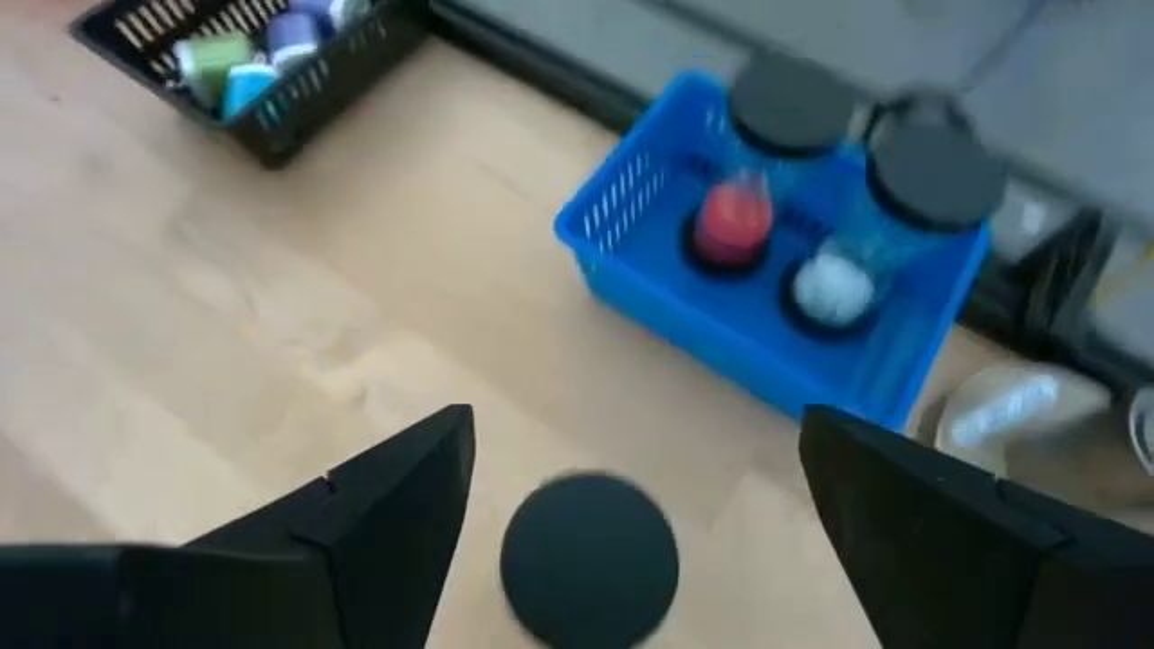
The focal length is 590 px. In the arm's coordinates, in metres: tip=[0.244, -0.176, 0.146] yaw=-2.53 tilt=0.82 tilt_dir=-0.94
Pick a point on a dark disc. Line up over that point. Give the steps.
Dark disc: at (590, 557)
Where the gripper would land: (625, 482)
Offset right in the image: about -0.010 m
Offset up in the image: about -0.019 m
Image right, in the arm's axes = (cos(yaw), sin(yaw)) = (cos(-2.53), sin(-2.53)) = (-0.819, -0.574)
Image up, in the arm's axes = (-sin(yaw), cos(yaw)) = (0.574, -0.819)
Move = offset right * image right + offset up * image up = -0.010 * (-0.819, -0.574) + (-0.019) * (0.574, -0.819) = (-0.003, 0.021) m
Target = tip + move = (0.244, -0.176) + (-0.003, 0.021) = (0.241, -0.155) m
Length of the move = sqrt((-0.003)^2 + 0.021^2) = 0.021 m
Lined up before moving (within 0.02 m)? 0.021 >= 0.02, so no
